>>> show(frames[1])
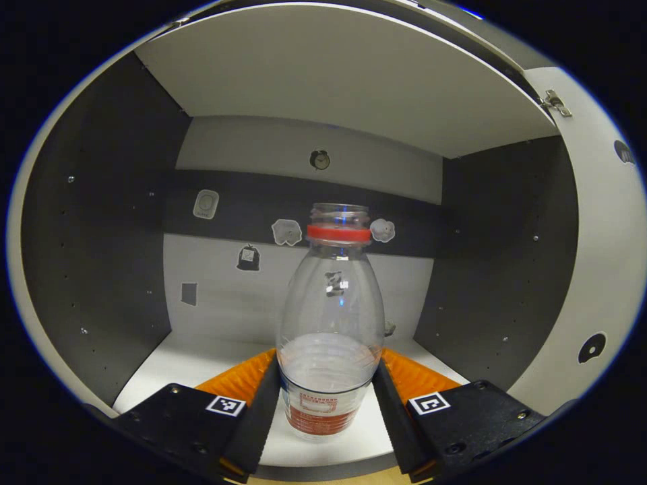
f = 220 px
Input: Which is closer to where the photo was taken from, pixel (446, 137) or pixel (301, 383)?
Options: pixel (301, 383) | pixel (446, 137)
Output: pixel (301, 383)
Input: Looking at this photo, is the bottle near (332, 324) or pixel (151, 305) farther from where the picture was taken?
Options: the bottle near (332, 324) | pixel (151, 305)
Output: pixel (151, 305)
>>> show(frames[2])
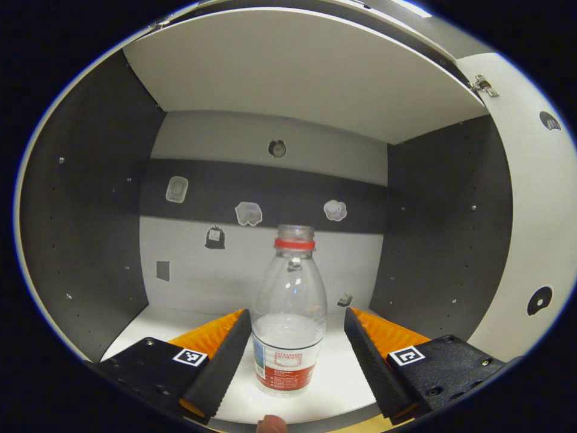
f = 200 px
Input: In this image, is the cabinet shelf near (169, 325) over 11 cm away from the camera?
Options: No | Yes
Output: Yes
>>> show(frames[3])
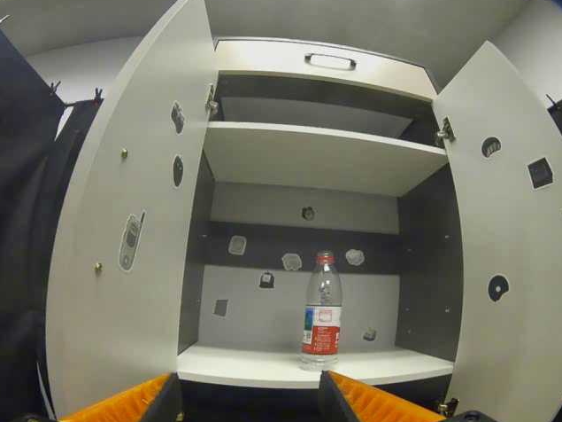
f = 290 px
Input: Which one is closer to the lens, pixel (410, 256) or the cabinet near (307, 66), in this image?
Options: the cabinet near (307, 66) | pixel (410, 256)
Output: the cabinet near (307, 66)
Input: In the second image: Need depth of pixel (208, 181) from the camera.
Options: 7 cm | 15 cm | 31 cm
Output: 31 cm
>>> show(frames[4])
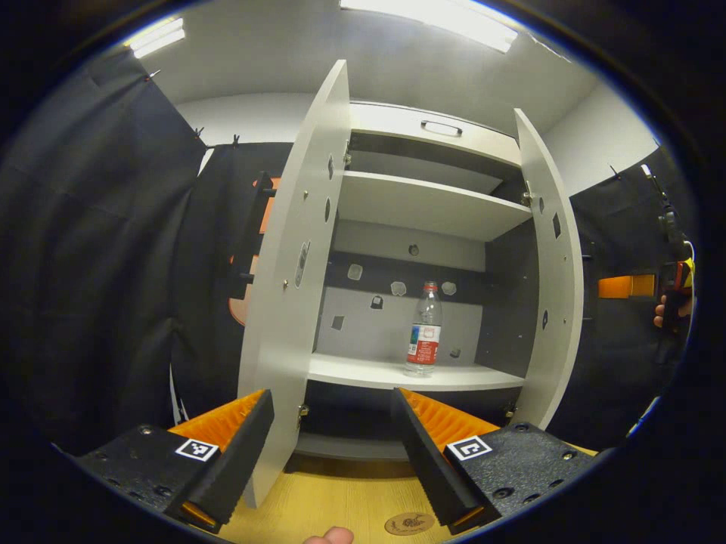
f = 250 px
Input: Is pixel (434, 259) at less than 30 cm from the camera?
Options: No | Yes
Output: No
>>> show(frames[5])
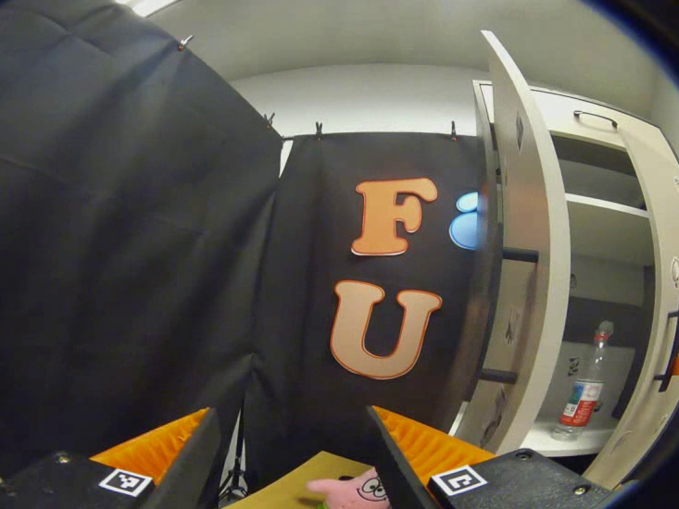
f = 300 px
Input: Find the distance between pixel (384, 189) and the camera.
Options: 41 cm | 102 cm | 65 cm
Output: 102 cm
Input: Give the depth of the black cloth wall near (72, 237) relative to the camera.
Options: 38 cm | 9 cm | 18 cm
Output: 38 cm
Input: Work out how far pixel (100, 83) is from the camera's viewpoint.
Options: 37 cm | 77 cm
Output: 37 cm
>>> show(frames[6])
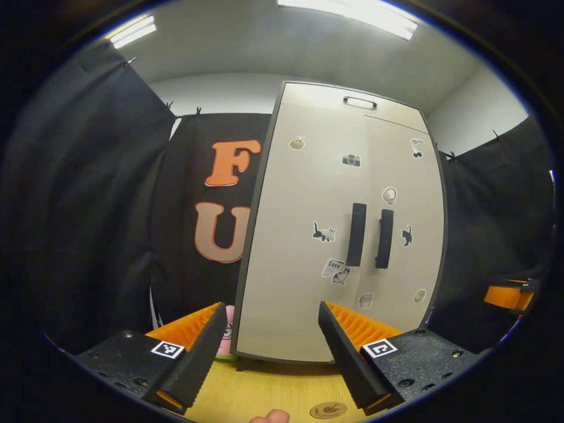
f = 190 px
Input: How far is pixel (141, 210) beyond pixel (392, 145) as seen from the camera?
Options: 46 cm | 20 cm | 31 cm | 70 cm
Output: 31 cm
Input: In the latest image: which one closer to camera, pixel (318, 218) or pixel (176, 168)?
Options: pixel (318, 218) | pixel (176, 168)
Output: pixel (318, 218)
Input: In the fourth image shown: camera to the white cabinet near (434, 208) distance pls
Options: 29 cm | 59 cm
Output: 59 cm
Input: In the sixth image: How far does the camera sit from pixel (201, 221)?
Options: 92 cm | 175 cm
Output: 92 cm
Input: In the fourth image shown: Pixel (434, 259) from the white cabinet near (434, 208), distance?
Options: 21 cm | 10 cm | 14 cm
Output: 21 cm
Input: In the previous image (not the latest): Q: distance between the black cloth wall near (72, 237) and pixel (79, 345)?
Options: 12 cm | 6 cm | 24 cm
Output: 24 cm
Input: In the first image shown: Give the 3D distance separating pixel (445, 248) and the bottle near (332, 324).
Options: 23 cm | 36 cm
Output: 36 cm
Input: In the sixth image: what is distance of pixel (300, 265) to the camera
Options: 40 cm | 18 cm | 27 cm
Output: 40 cm
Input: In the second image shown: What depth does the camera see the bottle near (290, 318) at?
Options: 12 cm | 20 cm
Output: 12 cm
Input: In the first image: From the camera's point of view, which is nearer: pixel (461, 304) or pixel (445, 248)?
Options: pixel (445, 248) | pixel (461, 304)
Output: pixel (461, 304)
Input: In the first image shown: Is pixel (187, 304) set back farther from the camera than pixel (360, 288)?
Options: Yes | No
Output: Yes
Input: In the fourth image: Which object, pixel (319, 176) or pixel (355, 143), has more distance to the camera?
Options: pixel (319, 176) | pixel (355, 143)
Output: pixel (355, 143)
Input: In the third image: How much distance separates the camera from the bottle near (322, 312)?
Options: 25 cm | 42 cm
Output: 42 cm
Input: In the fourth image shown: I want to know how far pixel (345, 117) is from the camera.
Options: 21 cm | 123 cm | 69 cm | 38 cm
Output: 38 cm
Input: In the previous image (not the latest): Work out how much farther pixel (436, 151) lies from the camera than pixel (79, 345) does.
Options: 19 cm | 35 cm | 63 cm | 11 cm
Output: 63 cm
